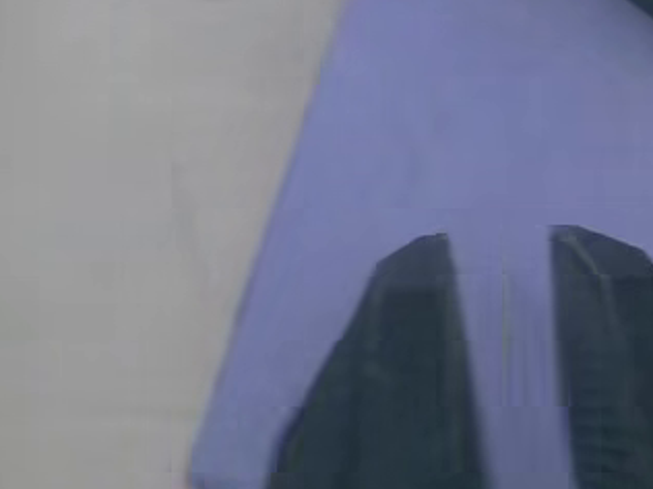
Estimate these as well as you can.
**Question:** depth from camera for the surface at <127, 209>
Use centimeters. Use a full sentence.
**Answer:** The estimated depth of the surface at <127, 209> from the camera is 12.0 centimeters.

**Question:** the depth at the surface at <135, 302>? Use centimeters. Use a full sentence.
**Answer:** The estimated depth of the surface at <135, 302> from the camera is 11.2 centimeters.

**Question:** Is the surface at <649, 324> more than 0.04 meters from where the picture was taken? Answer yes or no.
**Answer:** yes

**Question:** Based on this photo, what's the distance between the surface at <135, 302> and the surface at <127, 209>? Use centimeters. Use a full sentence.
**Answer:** As the crow flies, the surface at <135, 302> to the surface at <127, 209> is 1.5 centimeters.

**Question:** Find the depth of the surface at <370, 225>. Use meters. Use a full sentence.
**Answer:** The distance between the lens and the surface at <370, 225> is 0.114 meters.

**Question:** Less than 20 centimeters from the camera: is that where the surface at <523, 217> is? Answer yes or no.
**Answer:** yes

